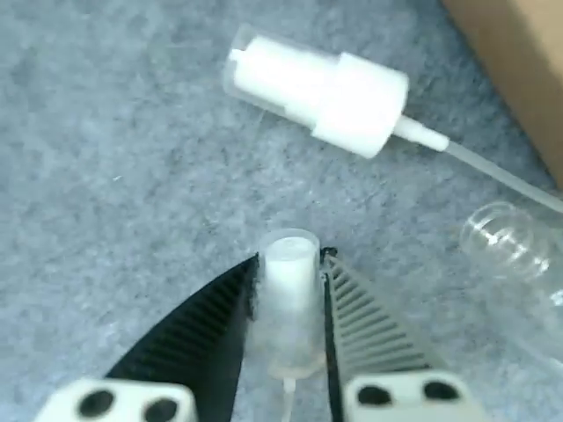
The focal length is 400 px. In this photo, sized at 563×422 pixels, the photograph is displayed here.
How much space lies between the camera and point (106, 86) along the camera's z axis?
0.363 ft

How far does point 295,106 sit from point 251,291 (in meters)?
0.06

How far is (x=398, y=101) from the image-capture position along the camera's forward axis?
0.295 ft

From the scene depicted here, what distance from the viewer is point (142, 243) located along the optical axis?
13.3 centimetres

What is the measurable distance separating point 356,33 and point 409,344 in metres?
0.08

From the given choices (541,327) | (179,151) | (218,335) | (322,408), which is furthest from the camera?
(322,408)

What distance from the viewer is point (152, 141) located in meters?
0.12

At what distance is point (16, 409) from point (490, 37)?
22.2 cm

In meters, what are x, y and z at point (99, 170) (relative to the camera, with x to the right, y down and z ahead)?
(-0.055, -0.012, 0.122)

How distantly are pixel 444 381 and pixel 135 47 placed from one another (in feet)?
0.35

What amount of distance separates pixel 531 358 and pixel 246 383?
11.0 cm

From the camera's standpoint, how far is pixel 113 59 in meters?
0.11

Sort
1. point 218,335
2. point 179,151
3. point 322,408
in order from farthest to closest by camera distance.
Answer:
point 322,408 → point 179,151 → point 218,335

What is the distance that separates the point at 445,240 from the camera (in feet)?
0.42

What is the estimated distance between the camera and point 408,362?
85mm

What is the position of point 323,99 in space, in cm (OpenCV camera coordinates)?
(1.0, -2.6, 9.2)

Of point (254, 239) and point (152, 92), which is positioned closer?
point (152, 92)

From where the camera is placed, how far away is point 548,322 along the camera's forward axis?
143 mm

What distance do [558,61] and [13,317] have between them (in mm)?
182

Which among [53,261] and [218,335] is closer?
[218,335]

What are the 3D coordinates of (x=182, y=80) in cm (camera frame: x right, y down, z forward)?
(-2.7, -3.6, 10.9)

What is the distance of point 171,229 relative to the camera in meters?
0.13

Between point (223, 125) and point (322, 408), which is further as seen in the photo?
point (322, 408)
